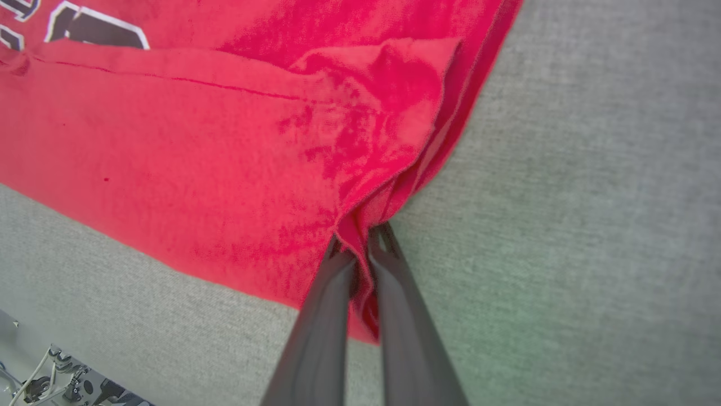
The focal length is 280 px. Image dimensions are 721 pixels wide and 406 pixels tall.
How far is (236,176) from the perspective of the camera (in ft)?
0.352

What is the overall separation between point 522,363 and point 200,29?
0.173 meters

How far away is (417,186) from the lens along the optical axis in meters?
0.093

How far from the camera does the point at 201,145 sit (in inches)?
4.30

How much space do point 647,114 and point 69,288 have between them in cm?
27.1

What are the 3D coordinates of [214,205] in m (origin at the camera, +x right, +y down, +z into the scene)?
(-0.059, 0.003, 0.111)

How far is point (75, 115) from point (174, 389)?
0.473 ft

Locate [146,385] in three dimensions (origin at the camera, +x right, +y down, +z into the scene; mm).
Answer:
(-116, 102, 142)

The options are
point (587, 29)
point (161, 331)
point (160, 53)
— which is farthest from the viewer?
point (161, 331)

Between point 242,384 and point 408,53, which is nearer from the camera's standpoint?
point 408,53

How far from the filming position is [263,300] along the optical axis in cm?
11.3

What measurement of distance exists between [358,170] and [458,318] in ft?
0.205

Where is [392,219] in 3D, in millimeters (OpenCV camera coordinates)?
(11, 7, 97)

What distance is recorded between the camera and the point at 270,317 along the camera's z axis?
0.373 feet

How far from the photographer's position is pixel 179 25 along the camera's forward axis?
0.108 m

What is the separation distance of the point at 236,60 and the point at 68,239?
0.460ft

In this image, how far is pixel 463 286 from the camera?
94 mm

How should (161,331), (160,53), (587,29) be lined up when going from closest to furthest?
1. (587,29)
2. (160,53)
3. (161,331)

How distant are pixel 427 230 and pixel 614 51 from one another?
0.078m

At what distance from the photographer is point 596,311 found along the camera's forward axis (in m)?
0.085

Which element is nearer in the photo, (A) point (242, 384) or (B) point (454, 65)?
(B) point (454, 65)

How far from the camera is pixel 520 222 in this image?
3.46 inches

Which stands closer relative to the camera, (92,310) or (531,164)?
(531,164)
